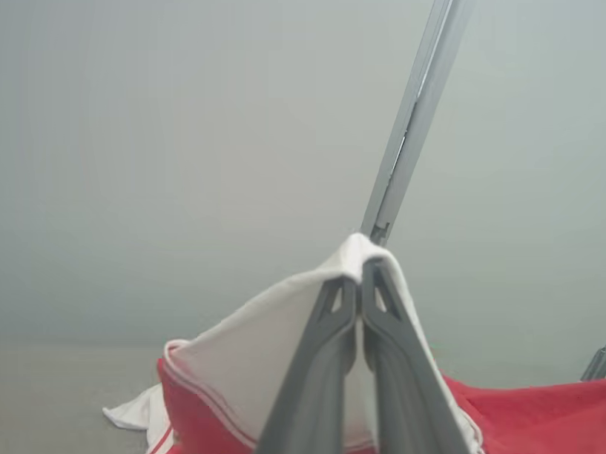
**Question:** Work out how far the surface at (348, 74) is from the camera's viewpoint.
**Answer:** 615 mm.

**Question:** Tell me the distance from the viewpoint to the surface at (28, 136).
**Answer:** 527 mm.

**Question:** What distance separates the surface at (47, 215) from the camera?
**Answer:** 560 mm.

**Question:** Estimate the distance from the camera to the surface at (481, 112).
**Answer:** 673 mm.

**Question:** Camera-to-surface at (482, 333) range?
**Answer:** 860 mm.

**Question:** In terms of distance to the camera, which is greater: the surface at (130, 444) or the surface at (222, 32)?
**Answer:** The surface at (222, 32).

